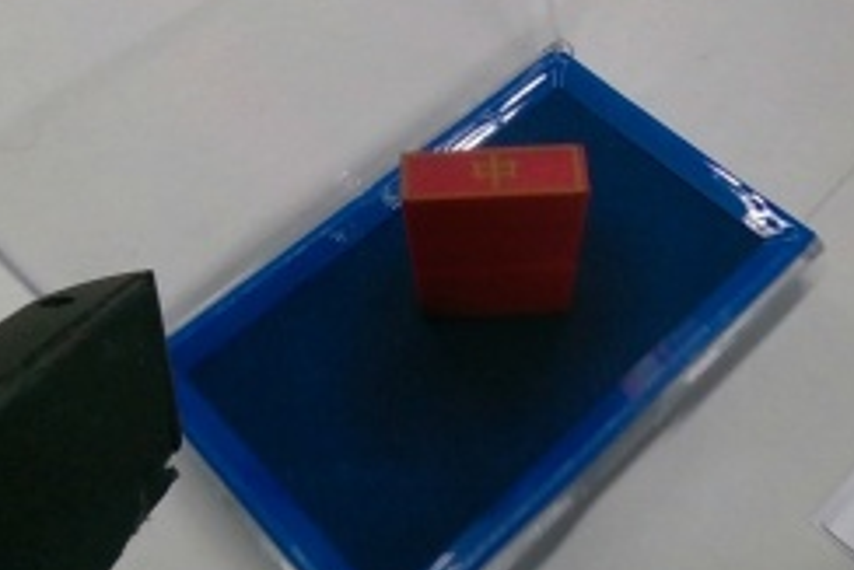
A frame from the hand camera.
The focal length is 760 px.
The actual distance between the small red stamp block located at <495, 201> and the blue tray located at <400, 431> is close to 53 mm.
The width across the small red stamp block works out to 32 mm.
